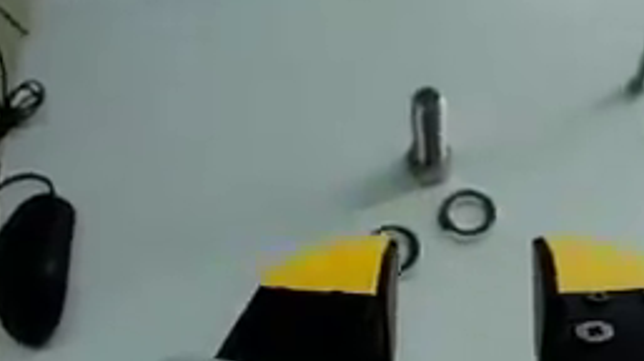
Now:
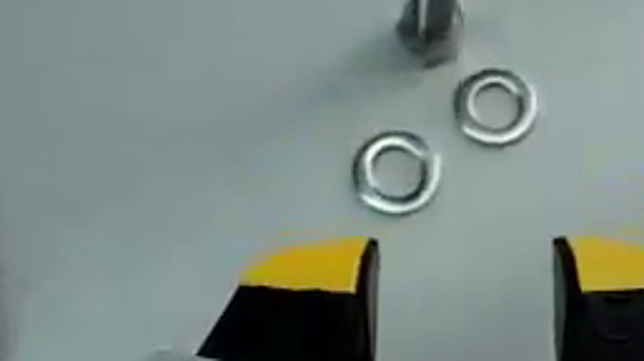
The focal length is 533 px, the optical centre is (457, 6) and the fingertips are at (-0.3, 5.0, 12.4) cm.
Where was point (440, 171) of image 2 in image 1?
[425, 257]
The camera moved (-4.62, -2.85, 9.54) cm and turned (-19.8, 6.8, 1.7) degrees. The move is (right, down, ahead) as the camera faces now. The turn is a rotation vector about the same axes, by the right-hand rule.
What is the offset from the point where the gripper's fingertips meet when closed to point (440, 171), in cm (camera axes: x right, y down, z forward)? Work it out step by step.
Match in image 1: (425, 257)
Lens distortion: too large to triangulate
Depth ≈ 21.5 cm
Right of the camera ≈ -0.7 cm
Down from the camera ≈ 6.9 cm
Offset = (right, down, depth) - fingertips = (-0.7, 6.9, 21.5) - (-0.3, 5.0, 12.4) = (-0.4, 1.9, 9.1) cm
Is that point where the fingertips would close? no
